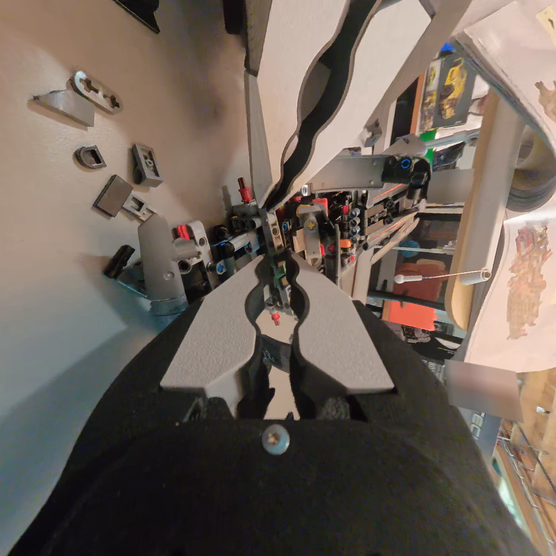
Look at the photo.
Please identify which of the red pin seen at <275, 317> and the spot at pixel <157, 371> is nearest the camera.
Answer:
Looks like the spot at pixel <157, 371>.
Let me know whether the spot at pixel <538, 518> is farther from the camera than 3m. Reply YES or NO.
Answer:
YES
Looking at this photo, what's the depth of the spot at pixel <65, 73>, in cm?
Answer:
It's about 8.2cm away.
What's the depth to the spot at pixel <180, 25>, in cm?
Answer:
11.3cm from the camera.
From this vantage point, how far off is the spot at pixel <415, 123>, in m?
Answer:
Maybe 1.445m.
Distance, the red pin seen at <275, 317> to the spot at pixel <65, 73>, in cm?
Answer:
That's roughly 16.1cm.
